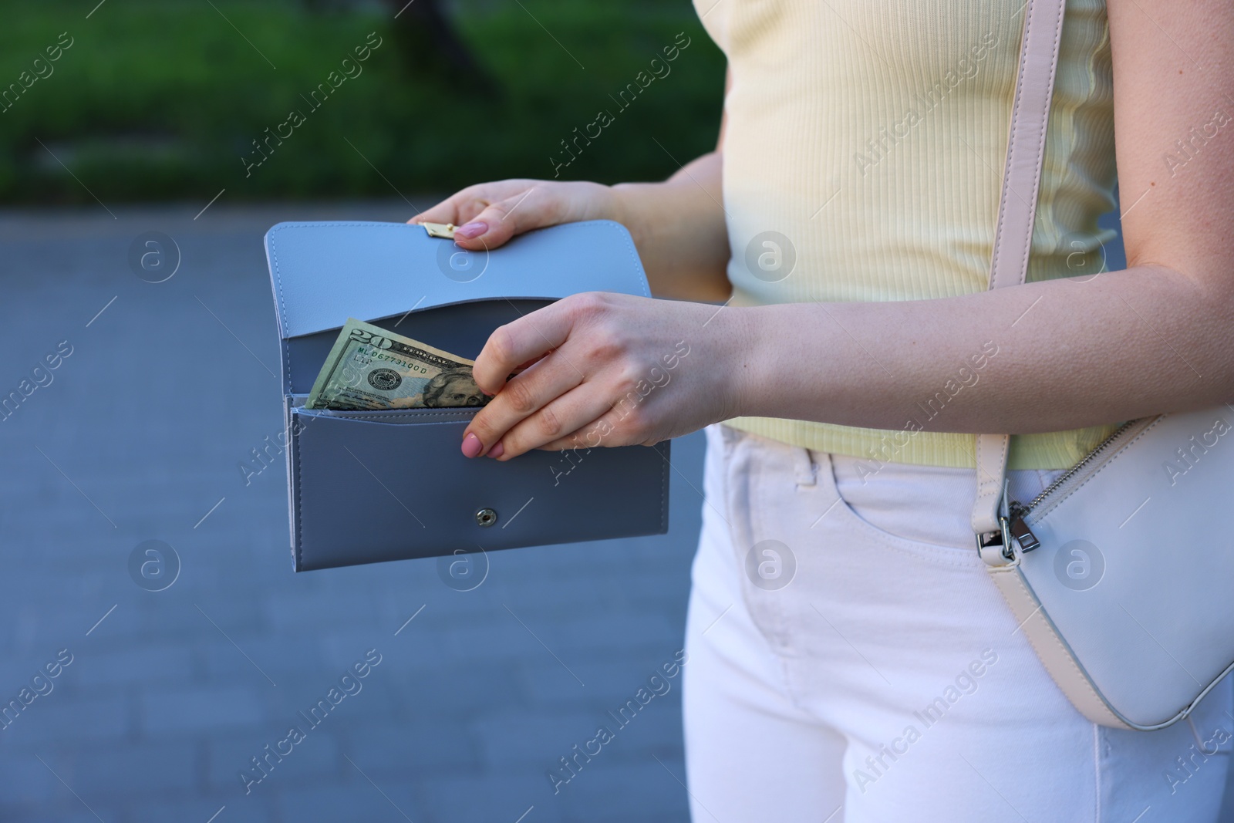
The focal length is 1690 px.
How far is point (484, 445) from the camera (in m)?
0.860
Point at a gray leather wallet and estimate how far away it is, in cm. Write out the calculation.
Location: (421, 446)
Endpoints: (302, 224), (558, 539)
Span in pixels = sqrt((558 - 302)**2 + (539 - 224)**2) = 406 px
Actual span ~ 21.4 cm
Distance from the camera = focal length * actual span / span in pixels = 1690 * 21.4 / 406 = 89.1 cm
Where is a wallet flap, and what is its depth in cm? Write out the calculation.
Location: (436, 268)
Endpoints: (273, 275), (635, 261)
Span in pixels = sqrt((635 - 273)**2 + (275 - 261)**2) = 362 px
Actual span ~ 19.4 cm
Distance from the camera = focal length * actual span / span in pixels = 1690 * 19.4 / 362 = 90.6 cm
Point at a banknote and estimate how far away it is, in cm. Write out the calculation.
Location: (392, 374)
Endpoints: (322, 368), (474, 380)
Span in pixels = sqrt((474 - 322)**2 + (380 - 368)**2) = 152 px
Actual span ~ 7.7 cm
Distance from the camera = focal length * actual span / span in pixels = 1690 * 7.7 / 152 = 85.6 cm
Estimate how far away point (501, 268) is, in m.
0.916
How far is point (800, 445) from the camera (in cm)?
89.3
